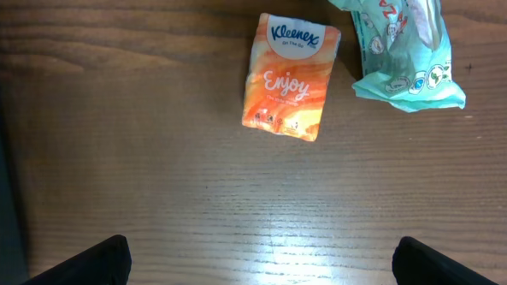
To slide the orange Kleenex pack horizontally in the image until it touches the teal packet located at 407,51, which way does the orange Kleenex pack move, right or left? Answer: right
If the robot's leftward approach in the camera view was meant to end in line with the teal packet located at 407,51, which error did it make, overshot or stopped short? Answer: overshot
